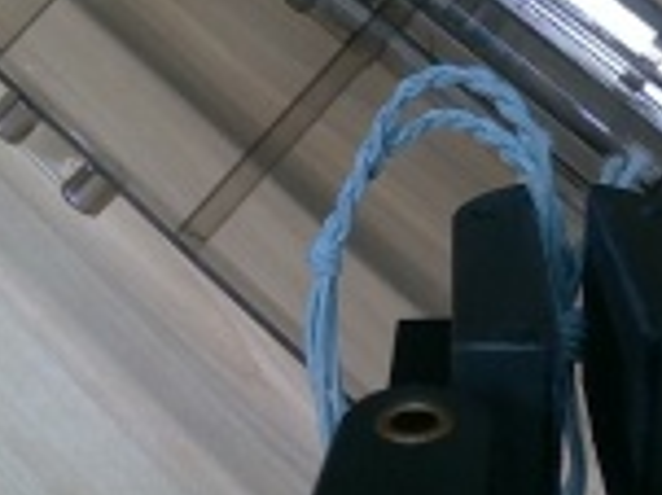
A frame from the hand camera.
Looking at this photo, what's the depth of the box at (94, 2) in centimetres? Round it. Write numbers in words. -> thirty-two centimetres
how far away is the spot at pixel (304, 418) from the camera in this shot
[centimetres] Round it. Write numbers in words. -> twenty-nine centimetres
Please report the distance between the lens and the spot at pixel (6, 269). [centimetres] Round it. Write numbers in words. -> thirty-one centimetres
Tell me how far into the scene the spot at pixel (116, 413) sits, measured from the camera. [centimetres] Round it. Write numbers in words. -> thirty centimetres
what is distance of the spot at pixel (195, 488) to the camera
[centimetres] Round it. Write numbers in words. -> twenty-nine centimetres
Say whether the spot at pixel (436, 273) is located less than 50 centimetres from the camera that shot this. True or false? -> true
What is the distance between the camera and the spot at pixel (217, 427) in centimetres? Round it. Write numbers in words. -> twenty-nine centimetres
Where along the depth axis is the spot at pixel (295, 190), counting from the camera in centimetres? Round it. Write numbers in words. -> thirty centimetres
